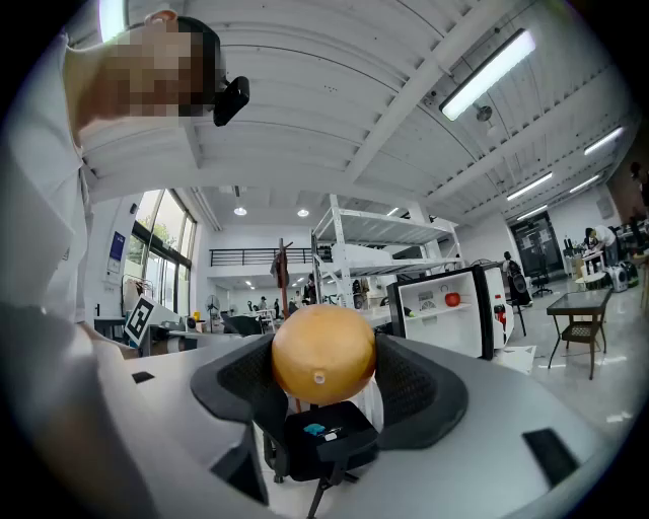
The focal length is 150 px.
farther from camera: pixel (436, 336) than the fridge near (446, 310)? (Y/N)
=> Y
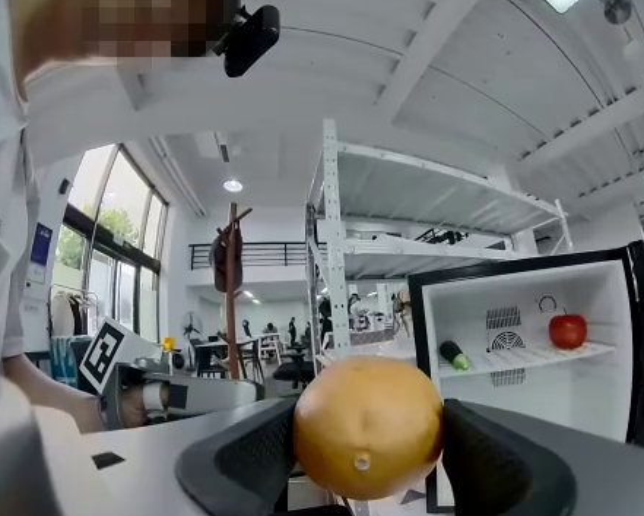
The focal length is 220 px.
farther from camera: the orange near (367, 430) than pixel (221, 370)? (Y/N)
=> N
